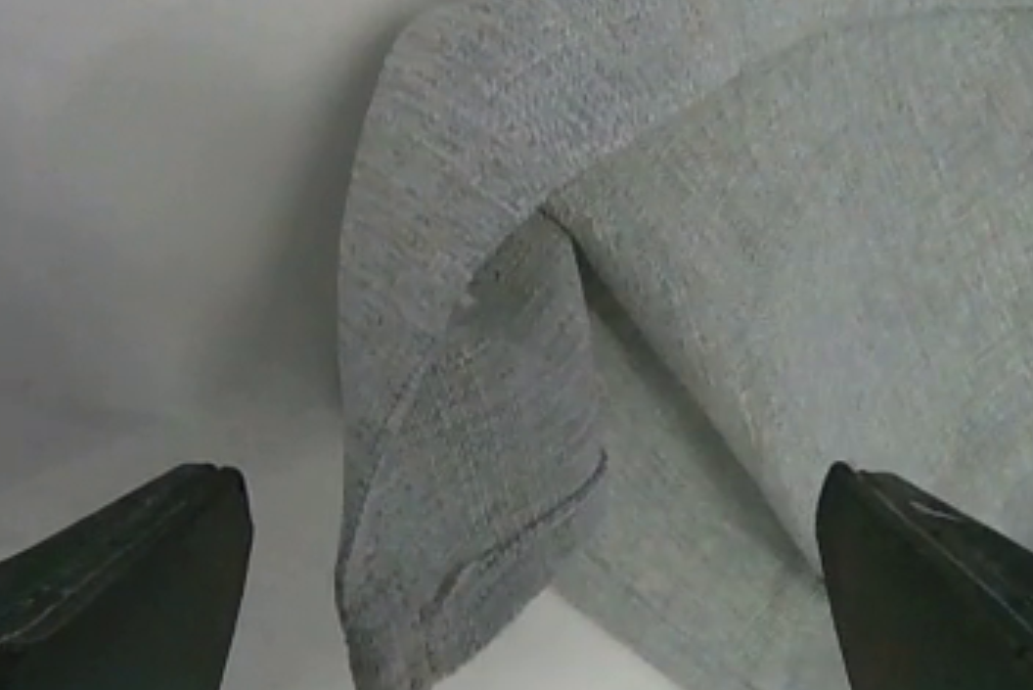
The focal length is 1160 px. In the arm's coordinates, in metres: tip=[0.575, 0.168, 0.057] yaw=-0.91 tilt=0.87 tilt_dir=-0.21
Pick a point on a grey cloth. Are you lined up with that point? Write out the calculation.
Grey cloth: pixel (896, 110)
Going straight down, the gripper lands at: (387, 391)
Offset right in the image ≈ 0.139 m
Offset up in the image ≈ 0.024 m
Image right, in the arm's axes = (cos(yaw), sin(yaw)) = (cos(-0.91), sin(-0.91)) = (0.614, -0.790)
Image up, in the arm's axes = (-sin(yaw), cos(yaw)) = (0.790, 0.614)
Move = offset right · image right + offset up · image up = 0.139 · (0.614, -0.790) + 0.024 · (0.790, 0.614) = (0.104, -0.095) m
Goal = tip + move = (0.575, 0.168) + (0.104, -0.095) = (0.679, 0.073) m
Length of the move = √(0.104² + (-0.095)²) = 0.141 m
Lined up (within 0.02 m)? 0.141 ≥ 0.02, so no
